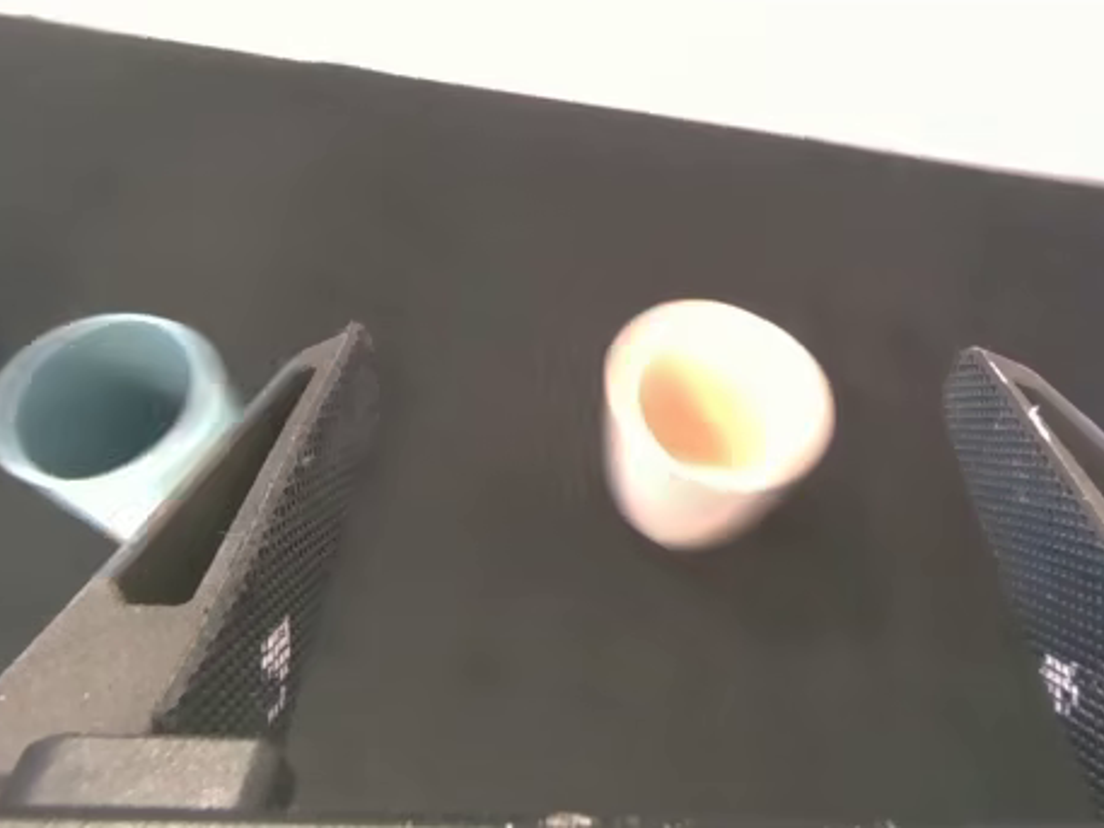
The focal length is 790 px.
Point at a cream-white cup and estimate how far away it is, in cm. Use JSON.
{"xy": [721, 414], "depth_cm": 36.8}
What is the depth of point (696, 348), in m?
0.33
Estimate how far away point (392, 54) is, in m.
0.51
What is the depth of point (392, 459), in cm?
38.4
